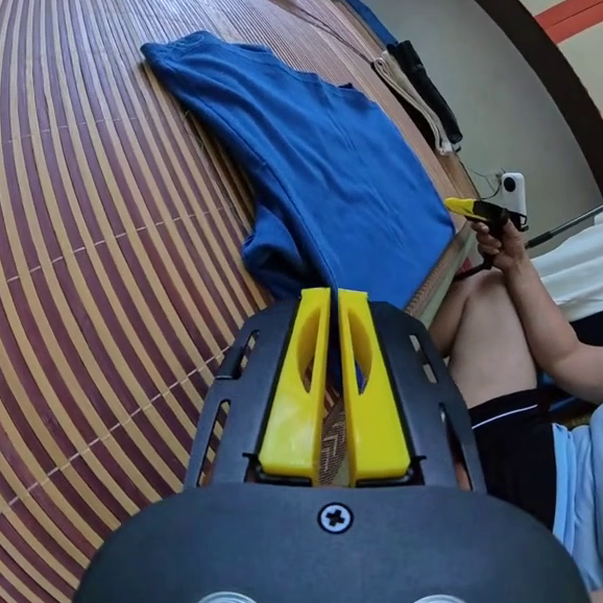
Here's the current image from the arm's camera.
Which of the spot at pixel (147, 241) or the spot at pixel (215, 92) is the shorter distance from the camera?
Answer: The spot at pixel (147, 241)
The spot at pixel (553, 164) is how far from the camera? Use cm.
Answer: Around 167.0 cm
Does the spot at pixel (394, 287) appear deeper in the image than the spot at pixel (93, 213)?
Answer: Yes
